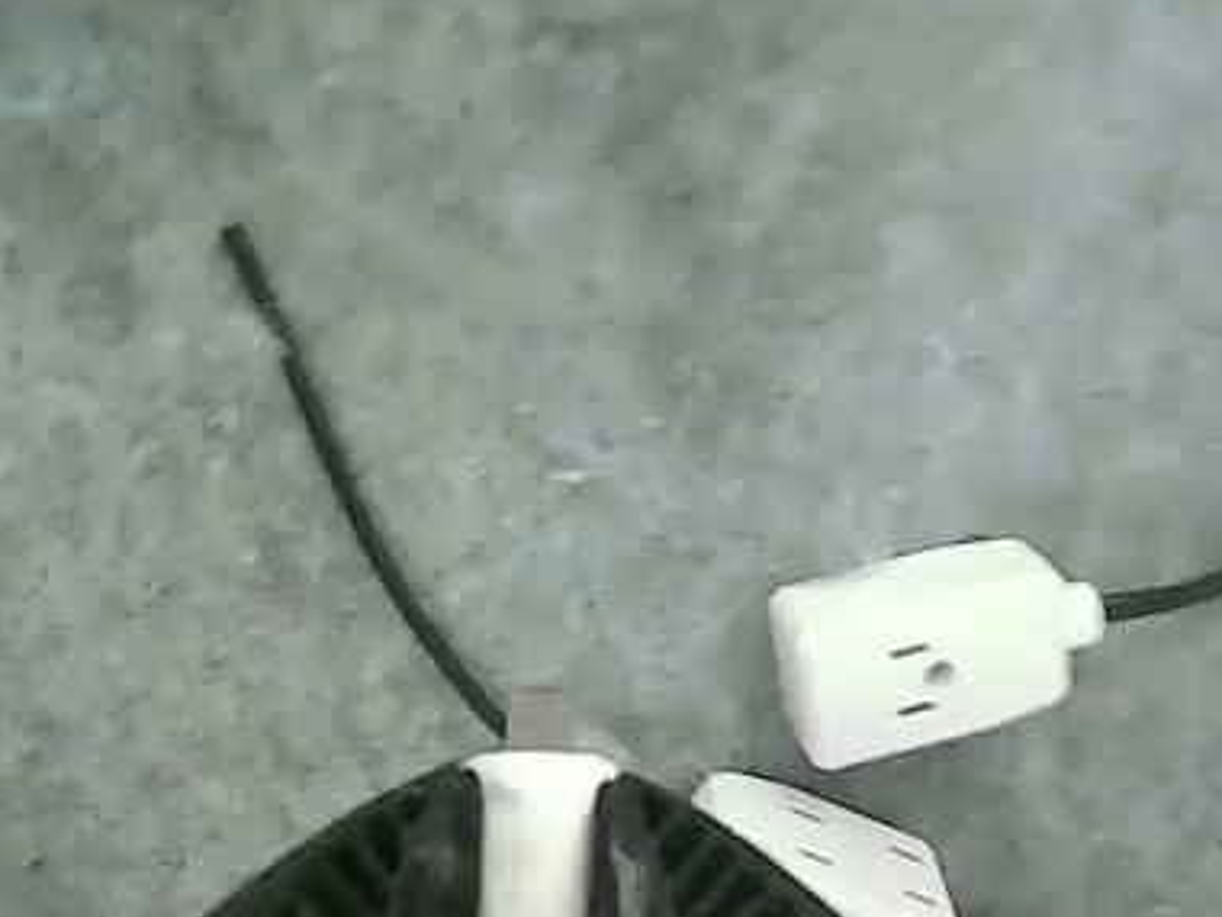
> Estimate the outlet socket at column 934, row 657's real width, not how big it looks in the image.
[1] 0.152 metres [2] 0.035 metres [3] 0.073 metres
2
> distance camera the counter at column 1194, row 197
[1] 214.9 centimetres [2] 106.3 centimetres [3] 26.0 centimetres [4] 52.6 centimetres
3
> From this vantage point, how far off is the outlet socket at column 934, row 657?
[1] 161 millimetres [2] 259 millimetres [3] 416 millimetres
2
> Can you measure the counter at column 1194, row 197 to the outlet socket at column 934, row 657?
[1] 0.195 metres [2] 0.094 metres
2
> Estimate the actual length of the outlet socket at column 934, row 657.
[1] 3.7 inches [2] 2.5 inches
2
